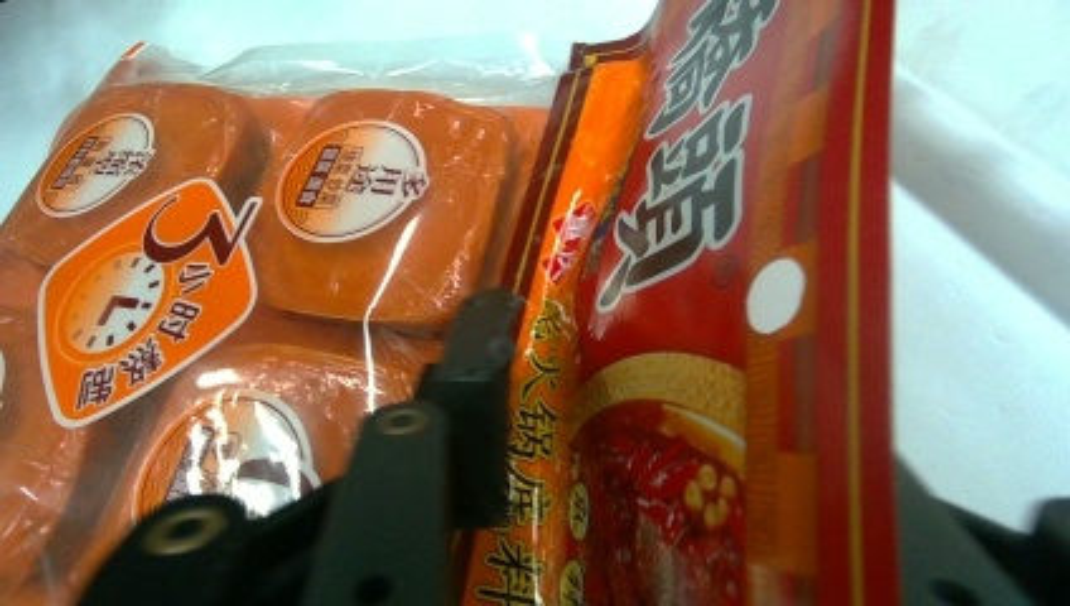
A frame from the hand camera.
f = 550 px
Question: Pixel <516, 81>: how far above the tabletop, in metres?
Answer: 0.000 meters.

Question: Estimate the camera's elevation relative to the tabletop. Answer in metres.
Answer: 0.118 meters.

